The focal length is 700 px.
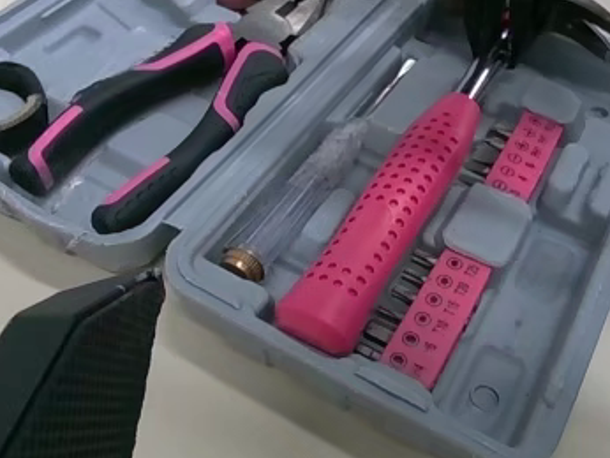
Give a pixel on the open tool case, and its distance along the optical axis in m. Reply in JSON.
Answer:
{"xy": [557, 411], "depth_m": 0.173}

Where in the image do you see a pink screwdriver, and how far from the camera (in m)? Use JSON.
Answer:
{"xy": [372, 235], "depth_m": 0.210}

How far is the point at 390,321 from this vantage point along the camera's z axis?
0.200 m

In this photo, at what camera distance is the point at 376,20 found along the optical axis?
0.290m

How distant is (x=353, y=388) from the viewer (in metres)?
0.179

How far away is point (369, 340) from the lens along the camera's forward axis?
0.649 feet

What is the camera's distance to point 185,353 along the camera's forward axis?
206mm

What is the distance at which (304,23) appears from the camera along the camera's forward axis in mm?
289

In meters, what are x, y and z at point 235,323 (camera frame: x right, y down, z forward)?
(-0.019, 0.026, 0.191)

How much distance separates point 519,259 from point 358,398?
0.240ft

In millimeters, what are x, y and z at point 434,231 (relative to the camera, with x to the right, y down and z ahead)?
(41, 1, 219)

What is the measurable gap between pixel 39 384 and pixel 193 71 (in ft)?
0.707

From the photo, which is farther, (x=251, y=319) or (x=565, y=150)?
(x=565, y=150)

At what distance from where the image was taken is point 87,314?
0.077 meters

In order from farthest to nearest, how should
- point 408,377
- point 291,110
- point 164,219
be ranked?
point 291,110 → point 164,219 → point 408,377

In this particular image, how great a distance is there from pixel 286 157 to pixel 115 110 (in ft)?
0.217

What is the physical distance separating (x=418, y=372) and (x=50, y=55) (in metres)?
0.192

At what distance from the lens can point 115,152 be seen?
0.247 m

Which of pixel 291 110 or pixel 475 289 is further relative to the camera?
pixel 291 110
